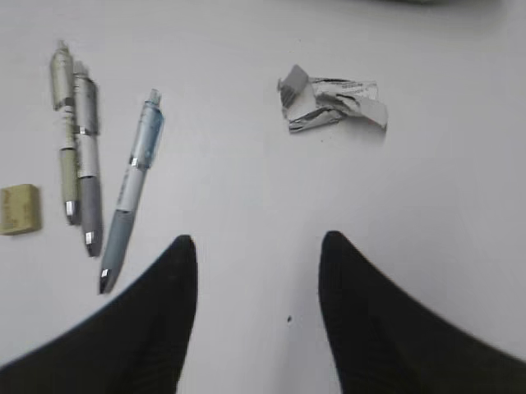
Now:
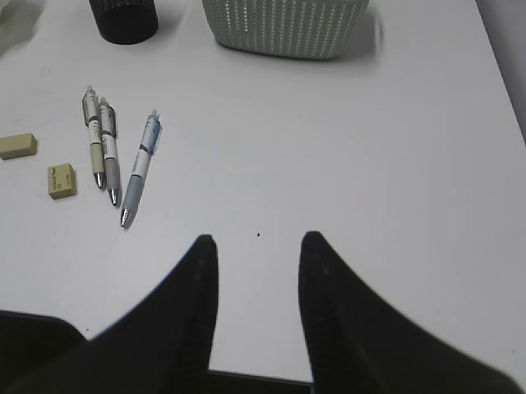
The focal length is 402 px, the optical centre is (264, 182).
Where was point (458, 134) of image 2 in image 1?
out of view
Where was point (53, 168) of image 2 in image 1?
[7, 191]
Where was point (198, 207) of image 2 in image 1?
[209, 267]
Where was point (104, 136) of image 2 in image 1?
[79, 137]
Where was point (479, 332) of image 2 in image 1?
out of view
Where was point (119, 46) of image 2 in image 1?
out of view
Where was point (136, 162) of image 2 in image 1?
[124, 186]
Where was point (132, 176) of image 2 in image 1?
[117, 211]
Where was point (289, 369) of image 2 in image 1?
out of view
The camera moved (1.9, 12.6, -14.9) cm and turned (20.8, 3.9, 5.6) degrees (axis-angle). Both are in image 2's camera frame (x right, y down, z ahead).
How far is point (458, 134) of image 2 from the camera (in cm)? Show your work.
Match in image 1: out of view, so can't triangulate
Depth by eye ≈ 43.1 cm
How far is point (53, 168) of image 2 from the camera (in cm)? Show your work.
Match in image 1: (7, 191)
Lens distortion: small
Corrected for the turn = (7, 191) rotated by (-20.8, -3.9, -5.6) degrees = (-50, 381)
Shift in y = 381 - 168 = 213 px
Pixels from centre = 381 - 182 = 199 px
Depth = (focal length * move down - pixels from centre * move ahead) / shift = (402 * 12.6 - 199 * (-14.9)) / 213 = (5065.2 - (-2965.1)) / 213 = 8030.3 / 213 = 37.7 cm
